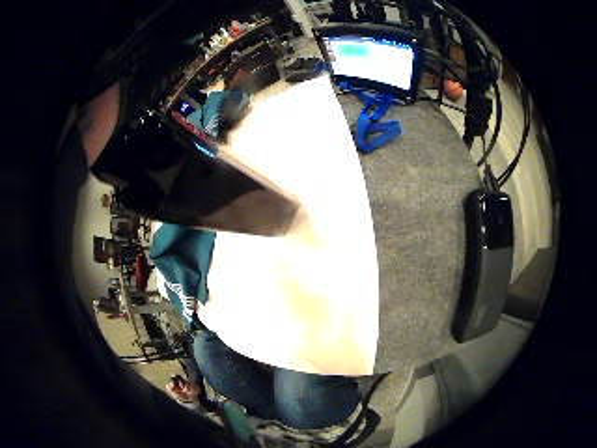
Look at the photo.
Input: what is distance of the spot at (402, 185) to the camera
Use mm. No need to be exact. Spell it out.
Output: one hundred eighteen millimetres
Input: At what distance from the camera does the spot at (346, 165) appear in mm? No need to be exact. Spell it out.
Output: one hundred thirty-three millimetres
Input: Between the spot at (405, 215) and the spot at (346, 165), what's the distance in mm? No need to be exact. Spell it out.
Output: seventy-six millimetres
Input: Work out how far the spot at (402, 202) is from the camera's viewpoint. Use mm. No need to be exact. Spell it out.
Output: one hundred seventeen millimetres
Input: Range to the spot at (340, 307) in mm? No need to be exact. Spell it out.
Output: one hundred seventeen millimetres
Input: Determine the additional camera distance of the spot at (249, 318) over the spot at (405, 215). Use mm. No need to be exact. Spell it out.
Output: thirty-nine millimetres
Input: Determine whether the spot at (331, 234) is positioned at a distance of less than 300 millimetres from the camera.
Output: yes
